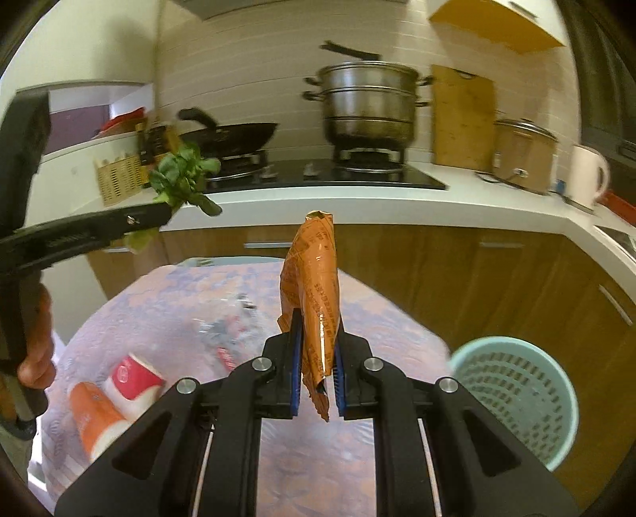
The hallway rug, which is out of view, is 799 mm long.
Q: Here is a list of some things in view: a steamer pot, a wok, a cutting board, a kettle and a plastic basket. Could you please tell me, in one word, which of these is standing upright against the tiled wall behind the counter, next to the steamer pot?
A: Board
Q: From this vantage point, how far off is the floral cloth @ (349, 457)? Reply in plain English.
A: 161mm, roughly.
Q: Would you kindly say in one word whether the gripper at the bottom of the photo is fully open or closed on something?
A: Closed
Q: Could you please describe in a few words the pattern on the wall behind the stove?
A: Rows of rectangular tiles
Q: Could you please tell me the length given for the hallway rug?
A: The hallway rug is given as 799 mm long.
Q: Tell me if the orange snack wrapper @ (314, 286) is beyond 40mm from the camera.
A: Yes.
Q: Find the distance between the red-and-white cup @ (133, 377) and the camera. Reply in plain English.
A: Roughly 184mm.
